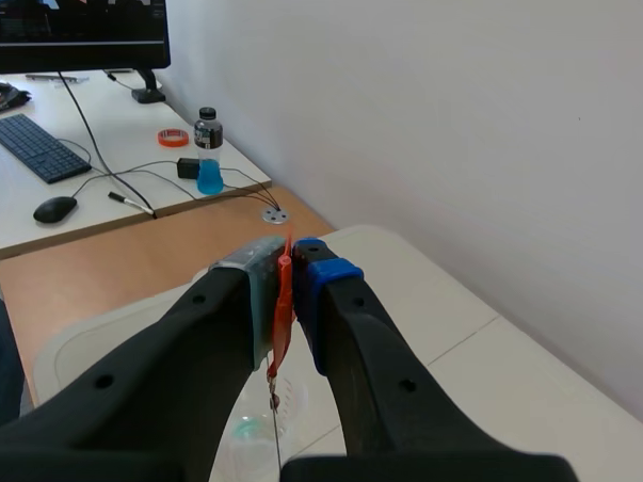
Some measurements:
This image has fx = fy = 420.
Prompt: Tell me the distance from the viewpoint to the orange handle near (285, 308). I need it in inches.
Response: That's 4.8 inches.

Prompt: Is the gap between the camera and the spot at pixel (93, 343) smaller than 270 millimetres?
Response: No.

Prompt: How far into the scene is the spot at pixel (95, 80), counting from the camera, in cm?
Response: I'd estimate 167.2 centimetres.

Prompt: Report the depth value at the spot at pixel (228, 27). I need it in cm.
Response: About 121.8 centimetres from the camera.

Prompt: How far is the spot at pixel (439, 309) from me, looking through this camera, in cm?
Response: 59.5 centimetres, roughly.

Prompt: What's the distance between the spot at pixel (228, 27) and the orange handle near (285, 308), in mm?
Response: Just about 1297 millimetres.

